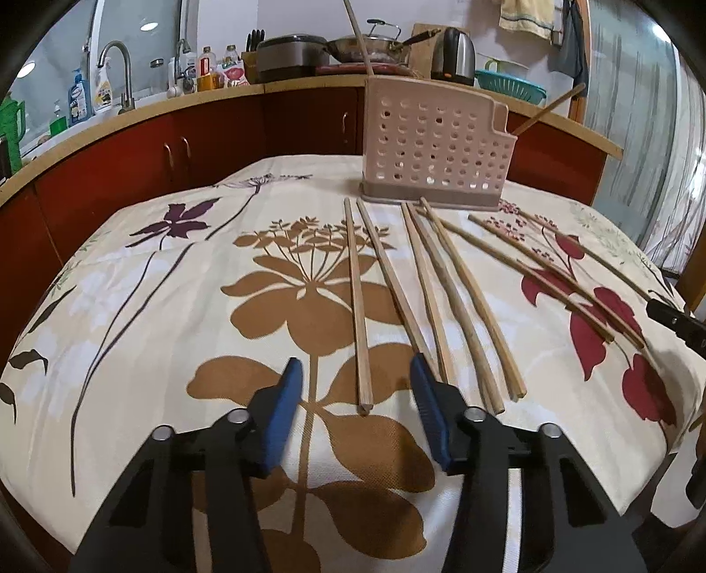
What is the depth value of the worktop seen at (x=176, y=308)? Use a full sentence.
From the lens, the worktop seen at (x=176, y=308) is about 16.5 cm away.
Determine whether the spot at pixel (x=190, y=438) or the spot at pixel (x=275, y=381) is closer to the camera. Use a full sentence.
From the camera's viewpoint, the closer of the spot at pixel (x=190, y=438) and the spot at pixel (x=275, y=381) is the spot at pixel (x=190, y=438).
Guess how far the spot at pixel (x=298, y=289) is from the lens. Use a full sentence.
In camera coordinates, the spot at pixel (x=298, y=289) has a depth of 18.5 cm.
